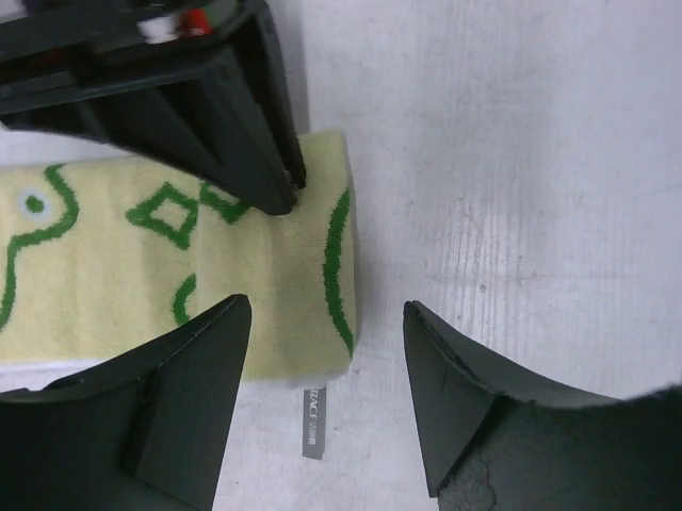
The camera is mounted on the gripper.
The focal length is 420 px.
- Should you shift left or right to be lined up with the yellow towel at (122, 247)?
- left
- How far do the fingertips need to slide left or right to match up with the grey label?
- left: 0.009 m
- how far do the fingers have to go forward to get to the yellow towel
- 0.075 m
